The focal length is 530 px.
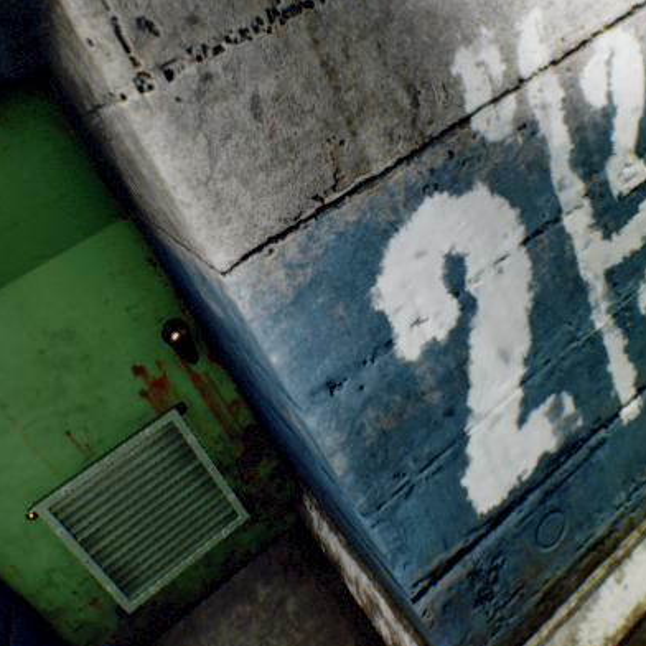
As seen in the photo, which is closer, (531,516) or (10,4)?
(10,4)

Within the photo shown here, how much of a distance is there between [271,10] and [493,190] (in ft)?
2.01

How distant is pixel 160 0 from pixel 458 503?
1.27 m

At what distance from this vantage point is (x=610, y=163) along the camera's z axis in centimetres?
130

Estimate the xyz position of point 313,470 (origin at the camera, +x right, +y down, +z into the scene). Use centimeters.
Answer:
(-3, 42, 165)

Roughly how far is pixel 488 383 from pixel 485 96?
2.16 feet

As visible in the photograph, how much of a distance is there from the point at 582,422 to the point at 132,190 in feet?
4.60

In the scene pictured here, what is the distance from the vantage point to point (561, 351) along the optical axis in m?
1.41

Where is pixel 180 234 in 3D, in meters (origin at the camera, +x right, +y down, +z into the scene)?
(-0.31, -0.19, 1.10)

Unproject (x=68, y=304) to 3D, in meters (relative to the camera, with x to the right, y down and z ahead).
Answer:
(-0.89, -0.07, 1.78)

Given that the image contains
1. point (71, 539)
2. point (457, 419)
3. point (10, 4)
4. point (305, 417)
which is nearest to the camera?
point (10, 4)

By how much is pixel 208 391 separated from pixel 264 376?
2.95 ft

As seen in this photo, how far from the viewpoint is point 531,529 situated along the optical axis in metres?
1.56

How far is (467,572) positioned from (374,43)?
1.29 meters

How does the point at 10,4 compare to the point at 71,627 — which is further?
the point at 71,627

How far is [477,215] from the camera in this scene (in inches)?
45.3

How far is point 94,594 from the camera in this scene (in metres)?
2.17

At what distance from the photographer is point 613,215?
136 centimetres

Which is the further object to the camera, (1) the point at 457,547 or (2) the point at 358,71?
(1) the point at 457,547

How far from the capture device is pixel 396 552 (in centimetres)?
133

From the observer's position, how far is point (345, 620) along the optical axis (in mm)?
2134

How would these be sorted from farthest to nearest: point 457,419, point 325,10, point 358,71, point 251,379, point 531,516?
1. point 251,379
2. point 531,516
3. point 457,419
4. point 358,71
5. point 325,10

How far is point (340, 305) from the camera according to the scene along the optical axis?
3.46 feet
